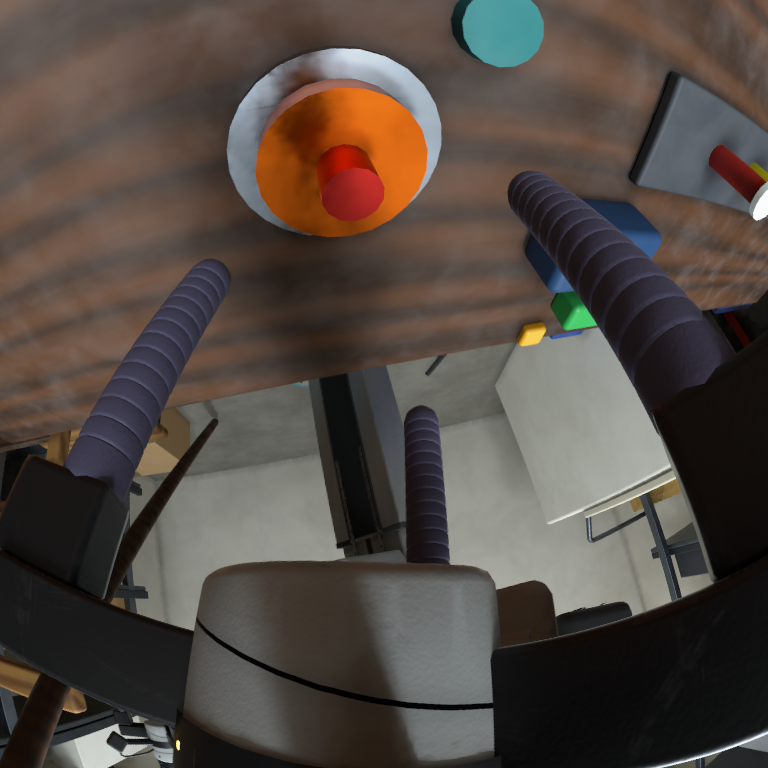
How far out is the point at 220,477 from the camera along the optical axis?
8.434ft

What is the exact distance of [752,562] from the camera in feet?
0.06

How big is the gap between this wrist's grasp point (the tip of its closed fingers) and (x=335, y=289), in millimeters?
134

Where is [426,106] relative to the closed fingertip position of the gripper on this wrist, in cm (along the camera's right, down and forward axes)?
(2.1, -10.4, 0.5)

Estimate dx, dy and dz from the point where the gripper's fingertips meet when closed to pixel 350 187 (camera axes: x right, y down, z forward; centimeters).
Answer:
(-1.3, -4.5, -0.8)

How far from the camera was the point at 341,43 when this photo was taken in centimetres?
11.5

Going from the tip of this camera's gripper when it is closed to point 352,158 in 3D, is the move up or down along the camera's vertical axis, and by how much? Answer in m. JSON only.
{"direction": "up", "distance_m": 0.058}

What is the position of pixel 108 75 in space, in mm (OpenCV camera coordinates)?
(-127, -143, 89)

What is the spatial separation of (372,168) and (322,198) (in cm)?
2.4

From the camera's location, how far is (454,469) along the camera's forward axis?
265.1cm

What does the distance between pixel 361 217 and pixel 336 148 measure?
3.4 centimetres

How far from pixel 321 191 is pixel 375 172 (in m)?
0.02

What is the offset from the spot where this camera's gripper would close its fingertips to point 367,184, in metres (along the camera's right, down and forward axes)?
(-0.007, -0.047, -0.008)

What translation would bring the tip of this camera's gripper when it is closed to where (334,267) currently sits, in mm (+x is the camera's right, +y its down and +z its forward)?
(-34, -49, 105)

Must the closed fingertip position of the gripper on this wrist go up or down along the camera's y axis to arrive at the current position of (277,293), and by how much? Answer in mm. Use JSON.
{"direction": "up", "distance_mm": 33}

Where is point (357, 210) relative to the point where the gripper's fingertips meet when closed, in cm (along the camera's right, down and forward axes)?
(-1.1, -4.0, 0.2)

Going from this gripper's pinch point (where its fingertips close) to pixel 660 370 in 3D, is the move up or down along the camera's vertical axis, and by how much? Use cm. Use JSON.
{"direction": "down", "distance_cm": 3.0}

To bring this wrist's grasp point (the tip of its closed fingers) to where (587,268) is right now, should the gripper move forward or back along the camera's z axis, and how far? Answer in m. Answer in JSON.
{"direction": "back", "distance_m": 0.080}

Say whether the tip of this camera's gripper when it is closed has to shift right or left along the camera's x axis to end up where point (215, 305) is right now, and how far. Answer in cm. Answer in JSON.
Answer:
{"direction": "left", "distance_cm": 5.7}

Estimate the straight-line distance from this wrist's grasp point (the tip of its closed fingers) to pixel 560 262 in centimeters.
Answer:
7.8
